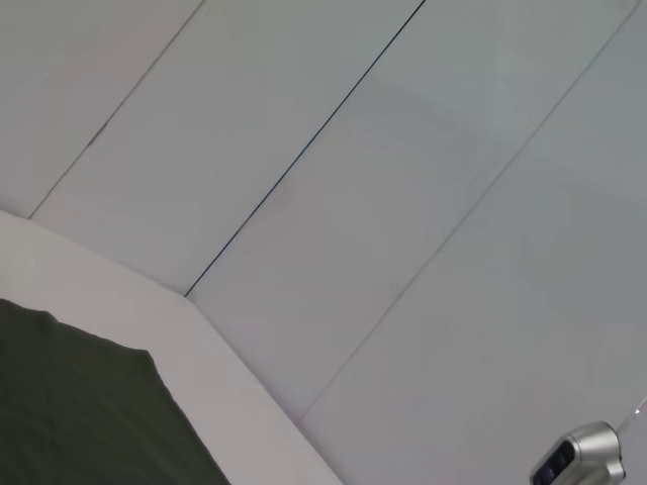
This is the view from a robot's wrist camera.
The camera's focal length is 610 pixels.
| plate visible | 0 |
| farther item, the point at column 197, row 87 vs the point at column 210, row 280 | the point at column 210, row 280 |
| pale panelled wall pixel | column 404, row 182 |
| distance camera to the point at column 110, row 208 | 41.0 in |
